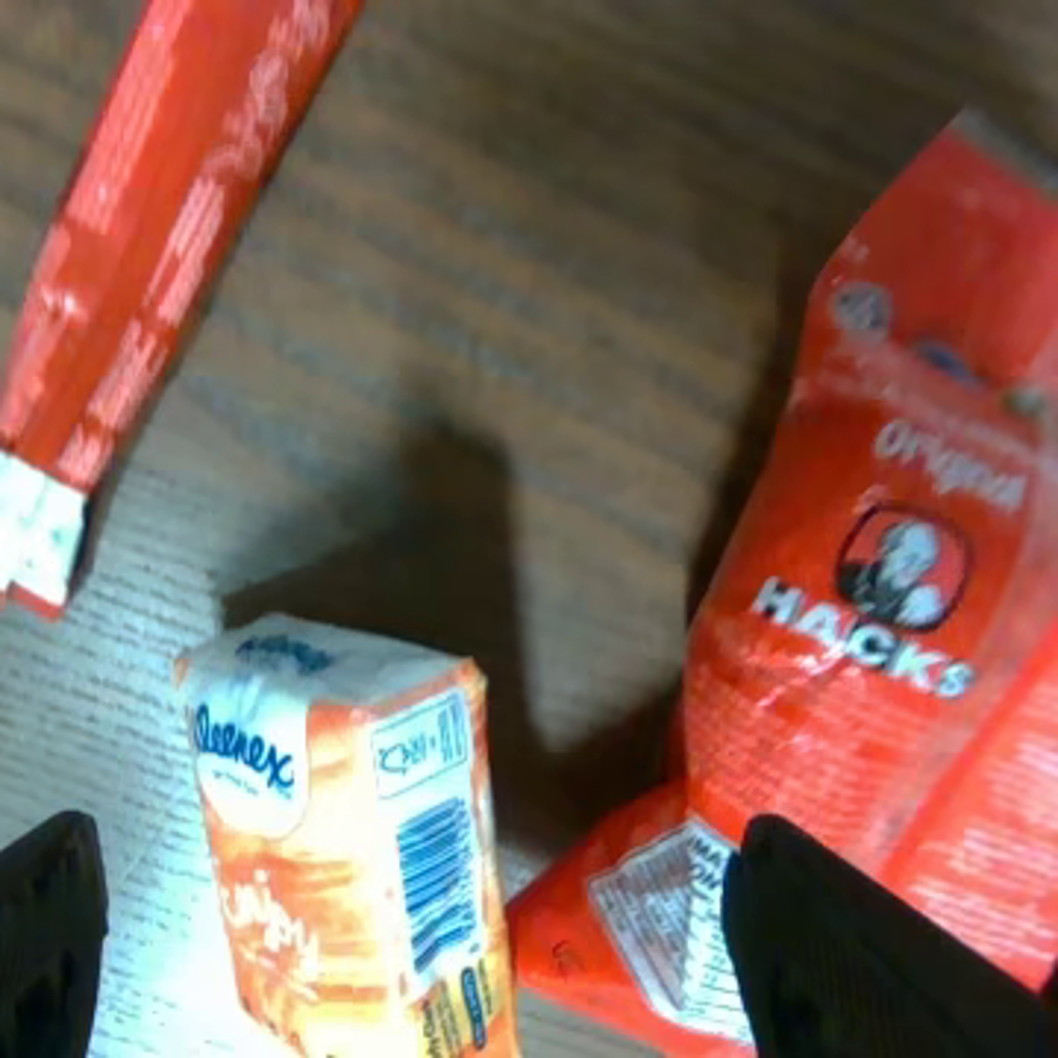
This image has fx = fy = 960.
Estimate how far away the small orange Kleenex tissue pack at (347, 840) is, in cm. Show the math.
Physical span ≈ 4.2 cm
Opposite edges: (214, 852), (492, 827)
Span in pixels = √((492 − 214)² + (852 − 827)²) = 279 px
Depth = focal length × physical span / span in pixels = 960 × 4.2 / 279 = 14.5 cm
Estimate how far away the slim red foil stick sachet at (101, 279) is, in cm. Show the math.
Physical span ≈ 2.7 cm
Opposite edges: (41, 250), (192, 324)
Span in pixels = √((192 − 41)² + (324 − 250)²) = 168 px
Depth = focal length × physical span / span in pixels = 960 × 2.7 / 168 = 15.4 cm
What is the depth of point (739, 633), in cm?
14.6
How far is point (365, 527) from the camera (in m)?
0.18
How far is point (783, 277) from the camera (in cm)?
16.6
